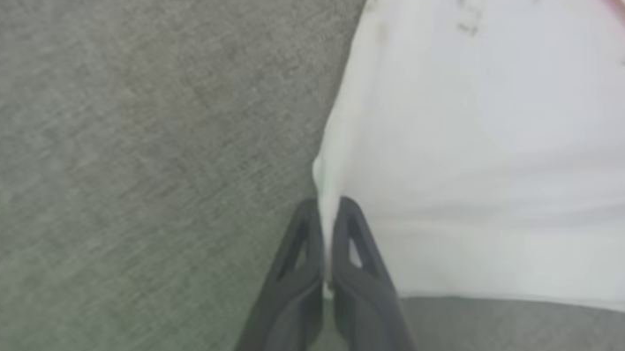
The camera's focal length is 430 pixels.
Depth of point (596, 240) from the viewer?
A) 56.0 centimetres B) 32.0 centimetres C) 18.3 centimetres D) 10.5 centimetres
D
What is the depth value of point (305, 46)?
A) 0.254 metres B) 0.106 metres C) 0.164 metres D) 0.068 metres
B
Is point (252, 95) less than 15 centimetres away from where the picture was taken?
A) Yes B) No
A
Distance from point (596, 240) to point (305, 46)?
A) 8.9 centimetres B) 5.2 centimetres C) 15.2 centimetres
A
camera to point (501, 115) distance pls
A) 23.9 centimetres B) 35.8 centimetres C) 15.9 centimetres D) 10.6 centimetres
D
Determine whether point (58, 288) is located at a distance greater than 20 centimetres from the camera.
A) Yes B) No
B
